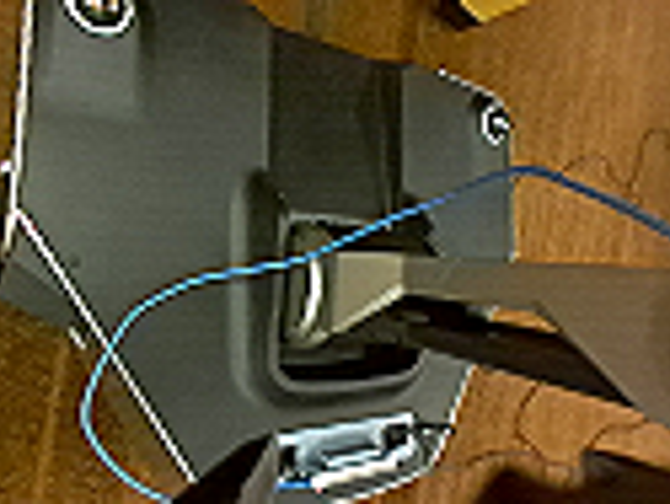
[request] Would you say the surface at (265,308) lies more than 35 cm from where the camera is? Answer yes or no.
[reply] Yes
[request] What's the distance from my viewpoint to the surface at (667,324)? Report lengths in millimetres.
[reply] ~229 mm
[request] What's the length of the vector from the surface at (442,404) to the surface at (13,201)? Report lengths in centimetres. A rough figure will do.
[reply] ~53 cm
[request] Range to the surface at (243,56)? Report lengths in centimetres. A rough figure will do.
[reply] ~51 cm
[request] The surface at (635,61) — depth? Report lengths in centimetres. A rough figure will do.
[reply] ~146 cm
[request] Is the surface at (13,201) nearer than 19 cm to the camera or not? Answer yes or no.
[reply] No
